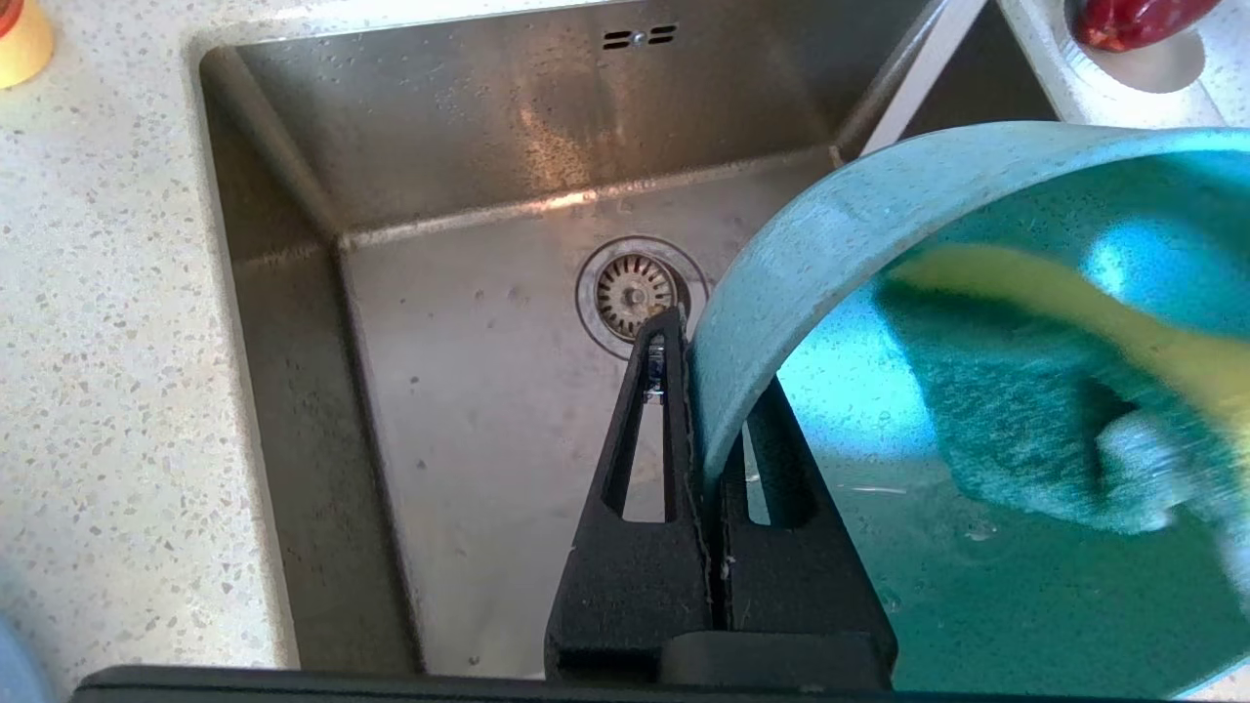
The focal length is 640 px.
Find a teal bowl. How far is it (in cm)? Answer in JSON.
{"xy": [1043, 606], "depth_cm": 15.1}
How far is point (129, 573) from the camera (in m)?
0.25
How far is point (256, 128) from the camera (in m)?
0.37
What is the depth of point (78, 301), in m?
0.28
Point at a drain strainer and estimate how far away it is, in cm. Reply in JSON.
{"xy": [636, 279], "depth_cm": 55.4}
